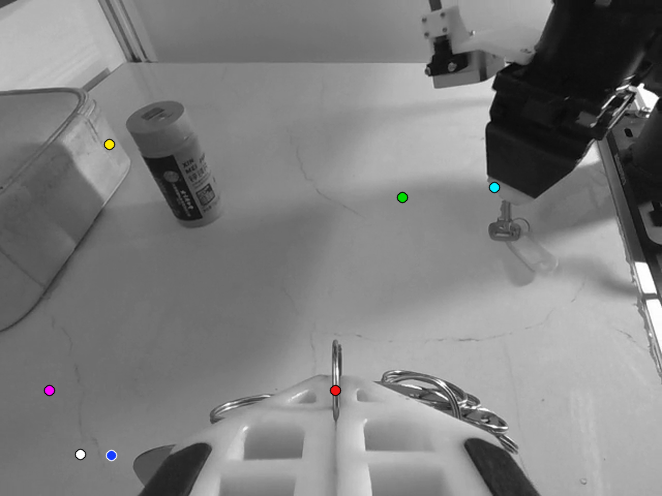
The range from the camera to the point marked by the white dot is 0.261 m.
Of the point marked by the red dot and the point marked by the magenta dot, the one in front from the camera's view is the point marked by the red dot.
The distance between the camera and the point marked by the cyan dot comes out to 0.289 m.
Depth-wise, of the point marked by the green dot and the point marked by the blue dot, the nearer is the point marked by the blue dot.
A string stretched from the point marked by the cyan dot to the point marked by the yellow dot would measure 0.389 m.
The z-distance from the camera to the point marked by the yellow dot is 0.433 m.
